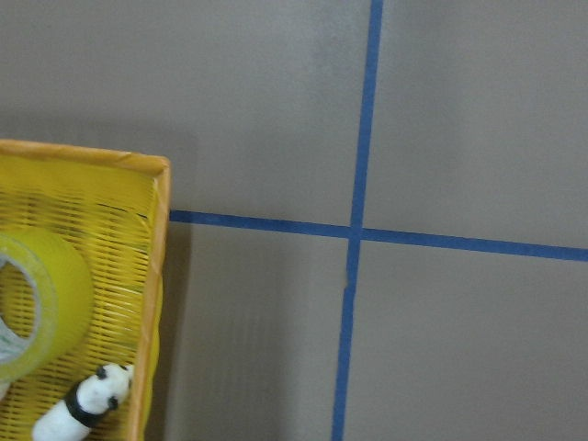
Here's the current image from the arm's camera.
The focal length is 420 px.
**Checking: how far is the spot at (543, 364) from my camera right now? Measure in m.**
About 0.344 m

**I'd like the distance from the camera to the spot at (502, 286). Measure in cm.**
About 34.8 cm

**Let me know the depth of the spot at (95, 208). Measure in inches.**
About 14.2 in

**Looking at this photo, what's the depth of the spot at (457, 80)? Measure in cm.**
About 35.4 cm

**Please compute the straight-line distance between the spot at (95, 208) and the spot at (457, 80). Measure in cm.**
About 32.3 cm

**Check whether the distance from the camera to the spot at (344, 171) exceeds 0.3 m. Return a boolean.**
True

